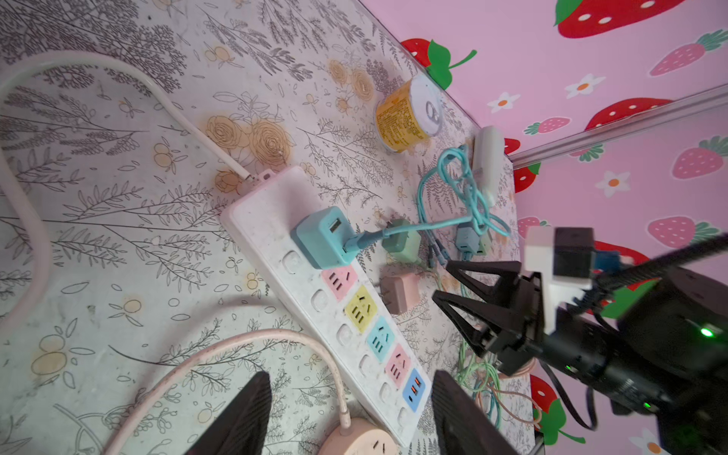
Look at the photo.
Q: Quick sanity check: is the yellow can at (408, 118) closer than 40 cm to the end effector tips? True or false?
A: True
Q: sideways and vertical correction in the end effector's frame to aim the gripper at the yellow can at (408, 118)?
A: Right: 7.2 cm and up: 7.1 cm
